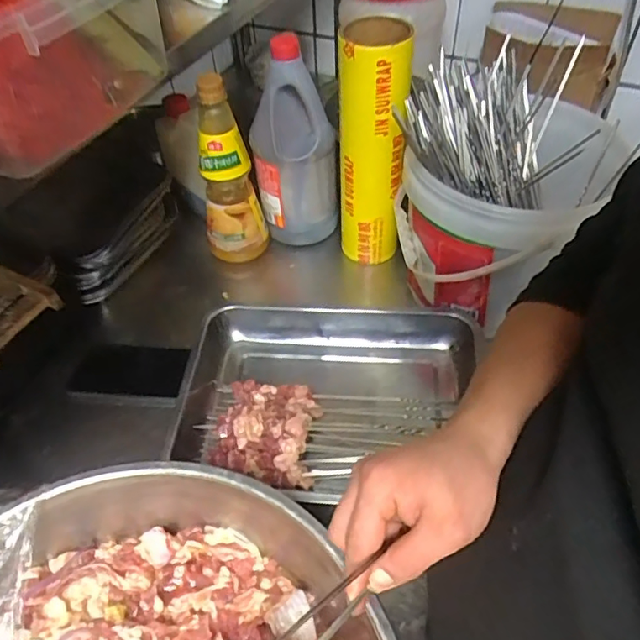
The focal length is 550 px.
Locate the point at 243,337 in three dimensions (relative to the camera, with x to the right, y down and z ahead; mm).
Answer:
(-105, 24, 747)

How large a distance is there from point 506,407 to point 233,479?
0.22 m

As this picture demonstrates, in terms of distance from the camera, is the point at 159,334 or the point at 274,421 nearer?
the point at 274,421

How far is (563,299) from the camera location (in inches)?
15.75

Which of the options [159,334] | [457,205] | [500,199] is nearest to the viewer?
[457,205]

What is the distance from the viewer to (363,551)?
307 millimetres

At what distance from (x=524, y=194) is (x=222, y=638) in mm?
592

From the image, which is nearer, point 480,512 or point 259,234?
point 480,512

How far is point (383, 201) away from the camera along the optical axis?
77.0 centimetres

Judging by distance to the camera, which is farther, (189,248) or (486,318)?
(189,248)

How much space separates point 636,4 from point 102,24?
861 millimetres

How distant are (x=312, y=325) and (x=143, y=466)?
0.34 meters

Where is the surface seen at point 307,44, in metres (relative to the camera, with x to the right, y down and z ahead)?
(-0.027, -0.617, 1.233)

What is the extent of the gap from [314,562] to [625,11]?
97.9cm

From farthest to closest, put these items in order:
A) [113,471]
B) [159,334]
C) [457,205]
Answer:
[159,334]
[457,205]
[113,471]

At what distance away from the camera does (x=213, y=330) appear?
0.74 meters

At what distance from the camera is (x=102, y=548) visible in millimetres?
491

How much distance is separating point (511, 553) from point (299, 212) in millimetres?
619

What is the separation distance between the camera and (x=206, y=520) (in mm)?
500

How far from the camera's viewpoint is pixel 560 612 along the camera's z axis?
0.28 m

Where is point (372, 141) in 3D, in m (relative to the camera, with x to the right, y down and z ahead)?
(0.069, -0.235, 0.724)

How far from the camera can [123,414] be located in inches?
27.44

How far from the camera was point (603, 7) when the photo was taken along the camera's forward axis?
888 mm
